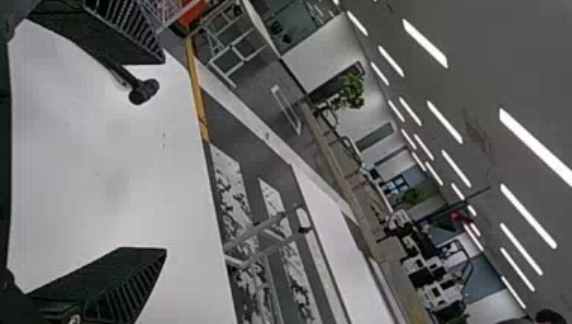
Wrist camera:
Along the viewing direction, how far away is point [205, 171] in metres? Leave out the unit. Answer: 0.79
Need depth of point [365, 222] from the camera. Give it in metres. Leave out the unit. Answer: 6.77
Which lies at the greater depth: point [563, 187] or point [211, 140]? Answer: point [563, 187]
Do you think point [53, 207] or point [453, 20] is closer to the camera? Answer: point [53, 207]
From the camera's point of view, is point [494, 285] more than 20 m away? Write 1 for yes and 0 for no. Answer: 0
